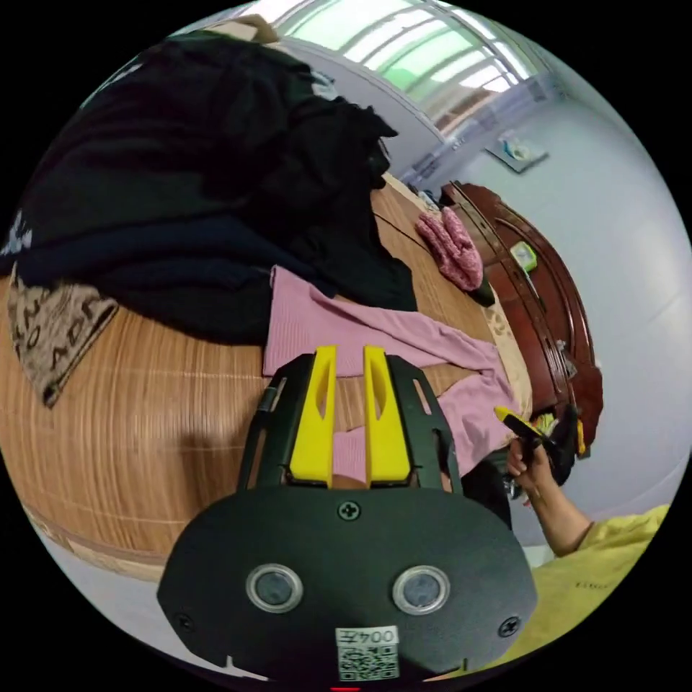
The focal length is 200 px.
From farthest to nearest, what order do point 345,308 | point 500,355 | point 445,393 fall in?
point 500,355
point 445,393
point 345,308

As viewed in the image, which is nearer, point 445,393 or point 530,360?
point 445,393

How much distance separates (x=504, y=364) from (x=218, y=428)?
1.65 meters

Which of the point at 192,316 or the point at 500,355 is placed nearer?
the point at 192,316

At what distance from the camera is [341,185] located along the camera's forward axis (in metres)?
0.30

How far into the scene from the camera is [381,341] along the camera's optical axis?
473 mm

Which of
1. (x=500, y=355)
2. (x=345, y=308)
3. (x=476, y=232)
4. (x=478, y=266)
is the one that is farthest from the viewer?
(x=476, y=232)

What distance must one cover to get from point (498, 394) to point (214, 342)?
117.4 centimetres

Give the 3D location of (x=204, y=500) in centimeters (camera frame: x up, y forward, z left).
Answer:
(-18.1, 17.0, 17.6)

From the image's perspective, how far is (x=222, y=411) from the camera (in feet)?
0.76

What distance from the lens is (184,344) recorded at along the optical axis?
0.753 ft

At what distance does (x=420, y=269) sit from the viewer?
83.6 cm

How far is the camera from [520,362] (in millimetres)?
1247

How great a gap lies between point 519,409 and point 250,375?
5.221 feet

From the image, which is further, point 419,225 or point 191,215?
point 419,225

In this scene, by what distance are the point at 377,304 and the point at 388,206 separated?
2.835ft

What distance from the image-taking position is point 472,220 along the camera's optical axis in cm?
177.0

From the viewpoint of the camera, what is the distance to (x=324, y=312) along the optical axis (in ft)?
1.28

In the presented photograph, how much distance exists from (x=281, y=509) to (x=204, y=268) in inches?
11.86

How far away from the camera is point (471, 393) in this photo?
67.8 centimetres

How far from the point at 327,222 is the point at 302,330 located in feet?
0.79

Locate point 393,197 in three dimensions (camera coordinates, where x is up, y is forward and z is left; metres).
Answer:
(1.065, 1.134, -0.312)

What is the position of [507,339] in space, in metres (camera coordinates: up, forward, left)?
(0.110, 1.320, -1.279)
